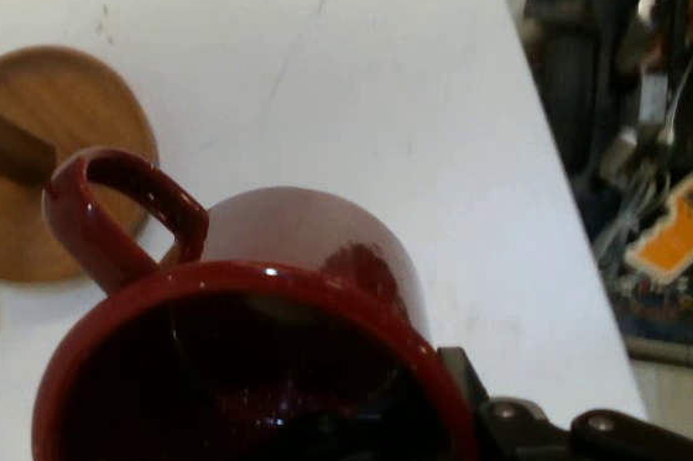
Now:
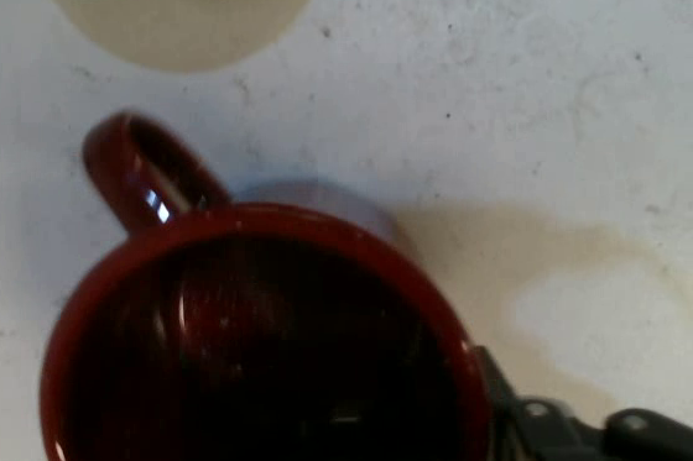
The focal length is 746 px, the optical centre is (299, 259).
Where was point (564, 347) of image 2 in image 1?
out of view
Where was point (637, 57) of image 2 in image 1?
out of view
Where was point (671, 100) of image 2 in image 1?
out of view
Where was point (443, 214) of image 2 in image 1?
out of view
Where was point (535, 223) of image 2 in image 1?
out of view
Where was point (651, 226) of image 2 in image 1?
out of view
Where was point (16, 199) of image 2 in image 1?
out of view
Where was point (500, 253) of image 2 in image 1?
out of view
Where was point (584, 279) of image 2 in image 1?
out of view
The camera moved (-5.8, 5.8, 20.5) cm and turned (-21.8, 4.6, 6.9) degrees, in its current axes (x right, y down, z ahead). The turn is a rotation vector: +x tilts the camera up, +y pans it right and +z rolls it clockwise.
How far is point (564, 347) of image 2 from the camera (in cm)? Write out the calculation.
Match in image 1: out of view, so can't triangulate
Depth ~ 24.4 cm
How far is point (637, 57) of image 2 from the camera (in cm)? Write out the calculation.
Match in image 1: out of view, so can't triangulate
Depth ~ 21.9 cm
